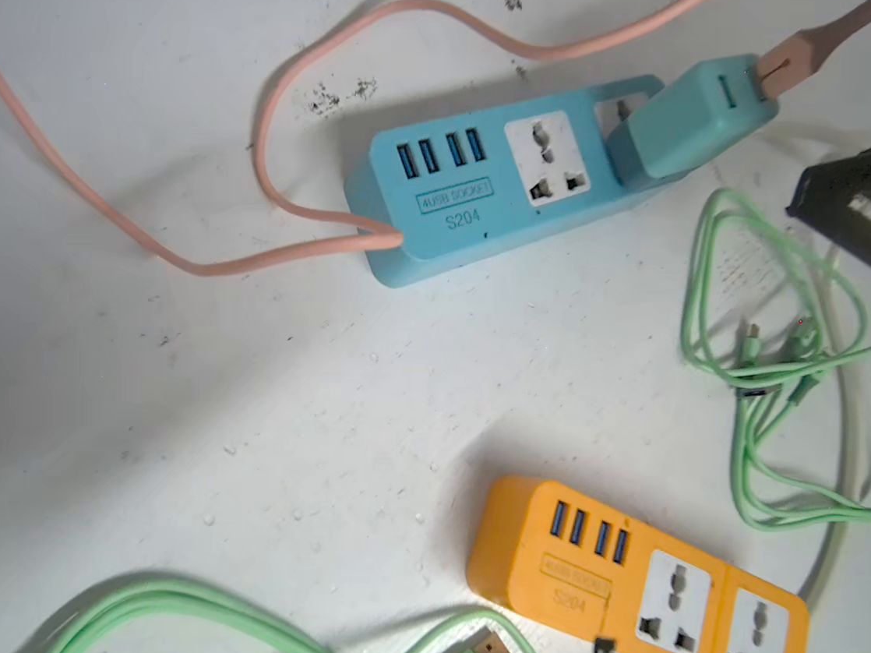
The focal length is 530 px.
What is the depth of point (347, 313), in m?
0.21
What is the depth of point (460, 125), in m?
0.21
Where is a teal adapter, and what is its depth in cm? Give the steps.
Pixel: (481, 182)
Endpoints: (368, 217), (758, 84)
Size in the image = √((758 − 368)² + (217 − 84)²) = 412 px
Physical size ≈ 15.2 cm
Distance = focal length × physical size ÷ size in the image = 530 × 15.2 ÷ 412 = 19.6 cm
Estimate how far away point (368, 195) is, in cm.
20.1
